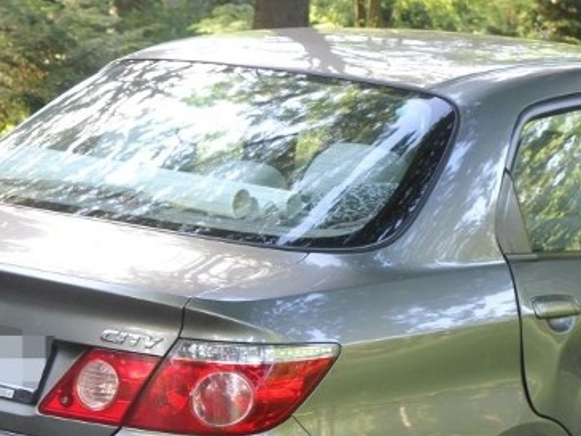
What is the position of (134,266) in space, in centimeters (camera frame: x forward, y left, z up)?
(382, 37, -11)

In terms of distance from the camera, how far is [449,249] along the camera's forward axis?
412cm

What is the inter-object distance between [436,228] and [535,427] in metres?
0.60

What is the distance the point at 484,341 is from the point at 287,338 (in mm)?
669

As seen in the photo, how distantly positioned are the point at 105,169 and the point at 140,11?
156ft

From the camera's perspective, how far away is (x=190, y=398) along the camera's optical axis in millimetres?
3587

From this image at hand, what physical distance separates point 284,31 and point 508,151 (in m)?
1.37

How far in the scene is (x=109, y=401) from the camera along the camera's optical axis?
3649 millimetres

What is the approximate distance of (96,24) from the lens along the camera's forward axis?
65.0 feet

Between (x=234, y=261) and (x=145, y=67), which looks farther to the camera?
(x=145, y=67)

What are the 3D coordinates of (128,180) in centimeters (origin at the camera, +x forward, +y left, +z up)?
(446, 44, 10)

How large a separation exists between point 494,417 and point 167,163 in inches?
45.6

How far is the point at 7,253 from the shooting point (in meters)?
3.92

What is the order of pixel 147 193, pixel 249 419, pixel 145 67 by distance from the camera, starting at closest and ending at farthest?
pixel 249 419 < pixel 147 193 < pixel 145 67

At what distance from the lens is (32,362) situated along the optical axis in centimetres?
375

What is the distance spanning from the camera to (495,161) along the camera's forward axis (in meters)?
4.37

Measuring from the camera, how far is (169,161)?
14.8ft

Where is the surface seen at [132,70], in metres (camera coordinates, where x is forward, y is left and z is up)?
(5.18, 0.50, 0.46)

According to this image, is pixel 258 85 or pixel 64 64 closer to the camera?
pixel 258 85

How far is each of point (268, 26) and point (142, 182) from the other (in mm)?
11083

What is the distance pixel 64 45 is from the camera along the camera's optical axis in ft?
63.4

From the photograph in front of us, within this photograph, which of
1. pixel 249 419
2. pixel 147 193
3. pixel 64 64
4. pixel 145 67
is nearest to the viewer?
pixel 249 419
